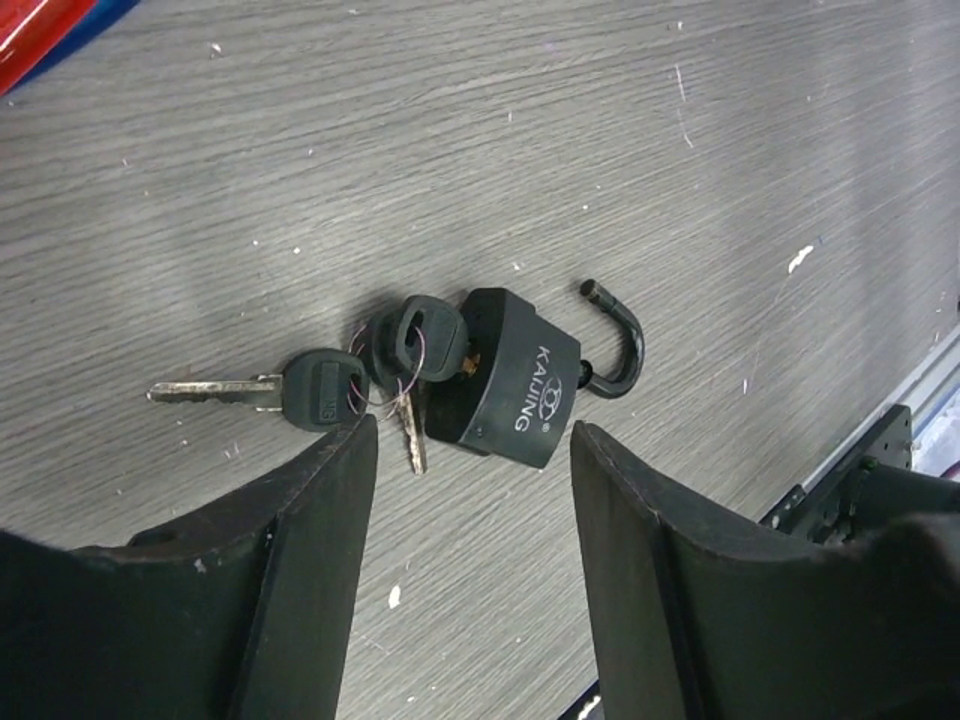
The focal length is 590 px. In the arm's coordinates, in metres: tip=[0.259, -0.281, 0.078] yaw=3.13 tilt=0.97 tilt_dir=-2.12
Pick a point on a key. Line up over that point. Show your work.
Key: at (321, 389)
Where the gripper would land: (371, 400)
Offset right in the image ≈ -0.017 m
Offset up in the image ≈ 0.005 m
Image right, in the arm's axes = (cos(yaw), sin(yaw)) = (cos(3.13), sin(3.13)) = (-1.000, 0.012)
Image up, in the arm's axes = (-sin(yaw), cos(yaw)) = (-0.012, -1.000)
Move = offset right × image right + offset up × image up = -0.017 × (-1.000, 0.012) + 0.005 × (-0.012, -1.000) = (0.017, -0.005) m
New position = tip + move = (0.259, -0.281) + (0.017, -0.005) = (0.276, -0.286) m
Length of the move = √(0.017² + (-0.005)²) = 0.018 m
Lined up before moving (within 0.02 m)? 0.018 < 0.02, so yes
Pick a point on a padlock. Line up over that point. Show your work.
Padlock: at (507, 405)
Where the gripper would land: (371, 400)
Offset right in the image ≈ 0.039 m
Offset up in the image ≈ -0.002 m
Image right, in the arm's axes = (cos(yaw), sin(yaw)) = (cos(3.13), sin(3.13)) = (-1.000, 0.012)
Image up, in the arm's axes = (-sin(yaw), cos(yaw)) = (-0.012, -1.000)
Move = offset right × image right + offset up × image up = 0.039 × (-1.000, 0.012) + (-0.002) × (-0.012, -1.000) = (-0.039, 0.002) m
New position = tip + move = (0.259, -0.281) + (-0.039, 0.002) = (0.220, -0.279) m
Length of the move = √((-0.039)² + 0.002²) = 0.039 m
Lined up before moving (within 0.02 m)? 0.039 ≥ 0.02, so no
